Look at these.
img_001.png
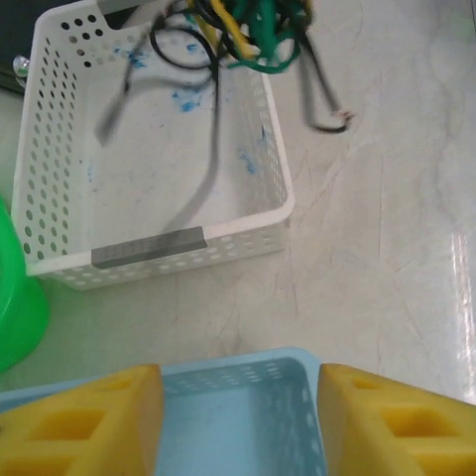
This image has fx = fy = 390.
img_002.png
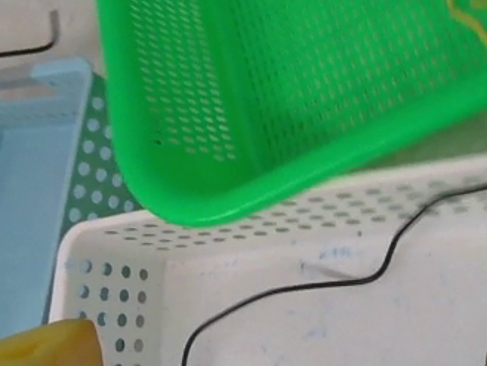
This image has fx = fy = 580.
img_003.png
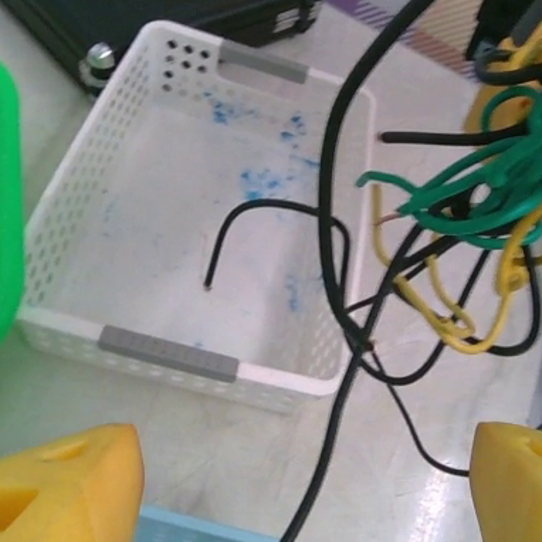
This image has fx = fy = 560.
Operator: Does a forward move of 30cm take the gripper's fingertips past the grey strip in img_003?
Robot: Yes.
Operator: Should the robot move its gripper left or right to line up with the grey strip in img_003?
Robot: Left.
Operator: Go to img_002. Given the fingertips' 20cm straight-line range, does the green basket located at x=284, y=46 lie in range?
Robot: No.
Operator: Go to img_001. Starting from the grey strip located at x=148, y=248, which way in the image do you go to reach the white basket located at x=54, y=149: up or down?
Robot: Up.
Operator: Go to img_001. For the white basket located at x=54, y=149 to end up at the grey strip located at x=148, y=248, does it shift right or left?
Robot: Right.
